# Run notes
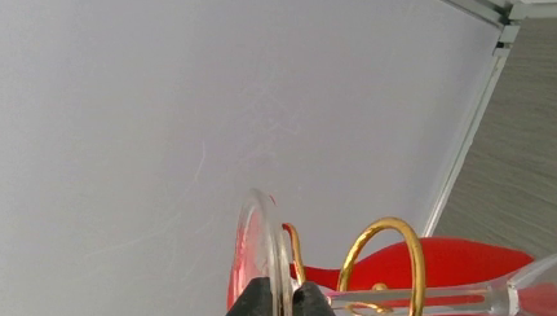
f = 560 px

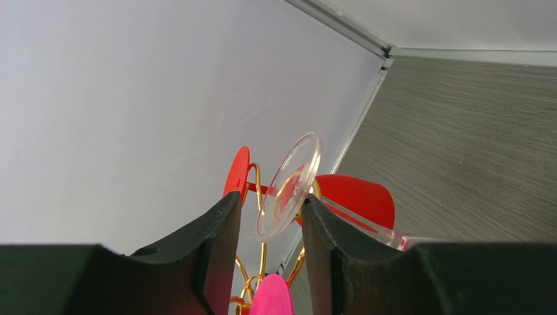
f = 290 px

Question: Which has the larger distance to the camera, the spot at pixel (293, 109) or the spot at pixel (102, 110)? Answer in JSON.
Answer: {"answer": "spot at pixel (293, 109)"}

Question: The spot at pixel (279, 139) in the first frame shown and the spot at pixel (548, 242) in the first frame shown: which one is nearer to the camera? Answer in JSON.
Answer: {"answer": "spot at pixel (548, 242) in the first frame shown"}

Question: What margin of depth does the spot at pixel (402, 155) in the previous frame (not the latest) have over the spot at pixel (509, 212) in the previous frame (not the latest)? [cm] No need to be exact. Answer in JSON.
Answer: {"answer_cm": 18}

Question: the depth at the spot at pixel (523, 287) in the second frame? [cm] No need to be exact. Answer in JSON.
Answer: {"answer_cm": 3}

